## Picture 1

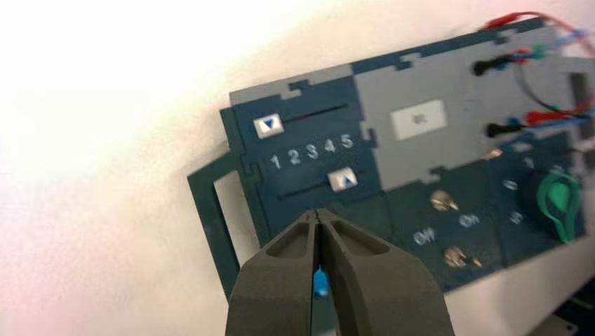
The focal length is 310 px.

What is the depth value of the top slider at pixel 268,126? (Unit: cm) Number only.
21.9
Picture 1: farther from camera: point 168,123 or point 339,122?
point 168,123
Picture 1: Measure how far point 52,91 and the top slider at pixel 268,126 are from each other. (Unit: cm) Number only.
22.1
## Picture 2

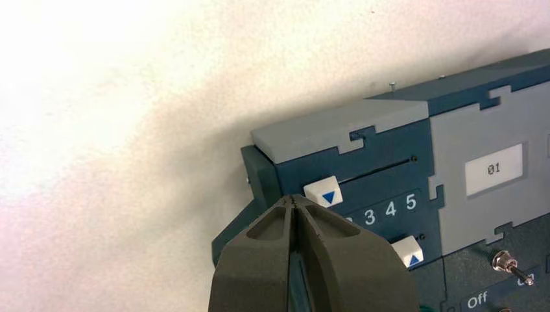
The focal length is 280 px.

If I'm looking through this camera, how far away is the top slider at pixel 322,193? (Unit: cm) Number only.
14.8
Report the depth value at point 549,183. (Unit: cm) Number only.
20.5
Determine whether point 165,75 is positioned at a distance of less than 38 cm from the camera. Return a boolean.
true
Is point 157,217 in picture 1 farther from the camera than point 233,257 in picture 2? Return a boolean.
true
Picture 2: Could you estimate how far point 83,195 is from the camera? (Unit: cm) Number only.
21.3
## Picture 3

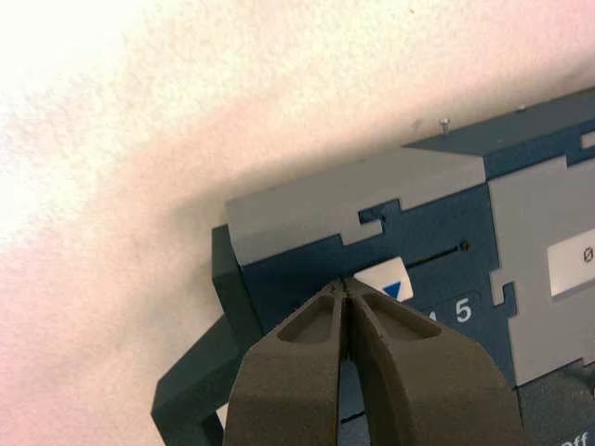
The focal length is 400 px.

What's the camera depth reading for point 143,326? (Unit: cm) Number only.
22.8
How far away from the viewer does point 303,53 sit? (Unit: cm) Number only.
21.2
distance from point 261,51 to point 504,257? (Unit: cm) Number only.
15.4
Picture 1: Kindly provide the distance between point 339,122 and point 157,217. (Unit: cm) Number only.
20.3
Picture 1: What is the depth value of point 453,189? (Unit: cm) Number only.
26.8
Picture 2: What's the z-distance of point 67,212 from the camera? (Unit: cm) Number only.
21.3
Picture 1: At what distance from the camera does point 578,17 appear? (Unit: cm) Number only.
38.7
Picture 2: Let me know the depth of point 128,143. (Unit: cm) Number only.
21.4
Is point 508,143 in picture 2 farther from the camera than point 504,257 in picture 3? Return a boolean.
true
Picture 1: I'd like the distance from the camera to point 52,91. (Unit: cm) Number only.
28.1
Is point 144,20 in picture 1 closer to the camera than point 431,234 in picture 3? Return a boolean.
false
